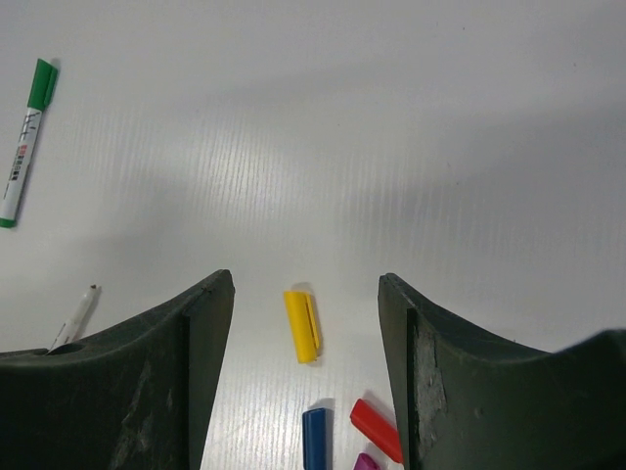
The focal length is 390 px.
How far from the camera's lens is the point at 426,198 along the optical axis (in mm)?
213

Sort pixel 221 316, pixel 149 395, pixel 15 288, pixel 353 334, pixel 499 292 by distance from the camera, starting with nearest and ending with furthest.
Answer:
pixel 149 395 → pixel 221 316 → pixel 499 292 → pixel 353 334 → pixel 15 288

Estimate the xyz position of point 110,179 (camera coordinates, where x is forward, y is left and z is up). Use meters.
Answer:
(0.286, 0.157, 0.039)

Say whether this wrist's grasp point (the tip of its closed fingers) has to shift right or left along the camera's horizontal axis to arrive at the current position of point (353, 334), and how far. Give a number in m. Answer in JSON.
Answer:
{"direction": "right", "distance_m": 0.022}

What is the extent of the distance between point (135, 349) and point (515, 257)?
0.183 meters

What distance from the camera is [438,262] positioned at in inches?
8.16

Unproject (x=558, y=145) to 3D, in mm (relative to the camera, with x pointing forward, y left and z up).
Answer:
(196, -123, 45)

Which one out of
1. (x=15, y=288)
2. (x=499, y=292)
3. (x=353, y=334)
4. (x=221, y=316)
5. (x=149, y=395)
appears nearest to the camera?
(x=149, y=395)

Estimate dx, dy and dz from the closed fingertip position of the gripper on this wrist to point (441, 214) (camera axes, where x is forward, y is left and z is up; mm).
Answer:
(60, -69, 26)

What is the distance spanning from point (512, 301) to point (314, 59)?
18.5 centimetres

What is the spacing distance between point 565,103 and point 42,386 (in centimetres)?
23.7

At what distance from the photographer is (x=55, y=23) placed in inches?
12.81

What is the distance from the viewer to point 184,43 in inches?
11.01

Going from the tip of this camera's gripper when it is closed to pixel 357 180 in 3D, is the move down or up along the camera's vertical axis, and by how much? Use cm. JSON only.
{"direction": "up", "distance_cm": 4.7}

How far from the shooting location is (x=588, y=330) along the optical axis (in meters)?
0.183

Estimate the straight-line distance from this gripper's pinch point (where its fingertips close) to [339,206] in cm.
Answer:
8.6

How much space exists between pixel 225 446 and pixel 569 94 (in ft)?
0.910

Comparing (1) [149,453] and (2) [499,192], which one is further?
(2) [499,192]

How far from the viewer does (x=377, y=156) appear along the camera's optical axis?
0.225 meters

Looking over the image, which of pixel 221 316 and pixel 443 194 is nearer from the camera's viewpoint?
pixel 221 316

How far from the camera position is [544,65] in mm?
203

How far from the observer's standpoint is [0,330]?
0.984 ft

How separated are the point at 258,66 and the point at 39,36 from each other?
222mm

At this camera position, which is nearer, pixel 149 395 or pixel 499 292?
pixel 149 395

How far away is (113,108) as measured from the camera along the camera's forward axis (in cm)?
29.3

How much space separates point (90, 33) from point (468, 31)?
0.959ft

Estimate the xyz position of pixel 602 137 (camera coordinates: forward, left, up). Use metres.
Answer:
(0.190, -0.141, 0.047)
